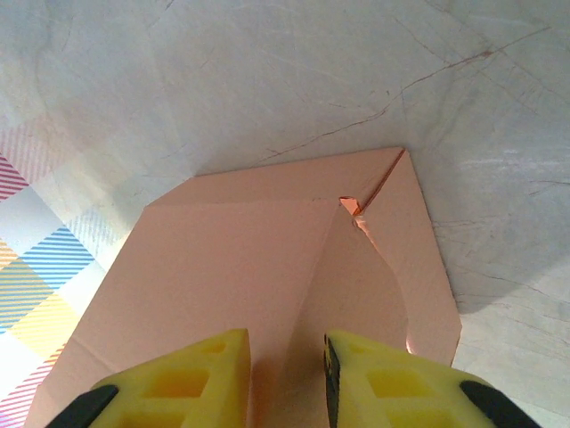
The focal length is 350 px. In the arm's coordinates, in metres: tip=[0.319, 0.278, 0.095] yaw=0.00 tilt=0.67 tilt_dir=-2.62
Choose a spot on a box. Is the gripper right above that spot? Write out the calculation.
Box: at (289, 251)
Spot straight below the gripper: (286, 347)
Error right in the picture ~ -0.016 m
Error up in the picture ~ 0.002 m
Picture right, in the arm's axes = (cos(yaw), sin(yaw)) = (cos(0.00), sin(0.00)) = (1.000, 0.000)
Picture up, in the arm's axes = (-sin(yaw), cos(yaw)) = (0.000, 1.000)
Move = error right * picture right + error up * picture up = -0.016 * (1.000, 0.000) + 0.002 * (0.000, 1.000) = (-0.016, 0.002) m
New position = tip + move = (0.319, 0.278) + (-0.016, 0.002) = (0.303, 0.280) m
Length of the move = sqrt((-0.016)**2 + 0.002**2) = 0.016 m
Lined up (within 0.02 m)? 0.016 < 0.02, so yes
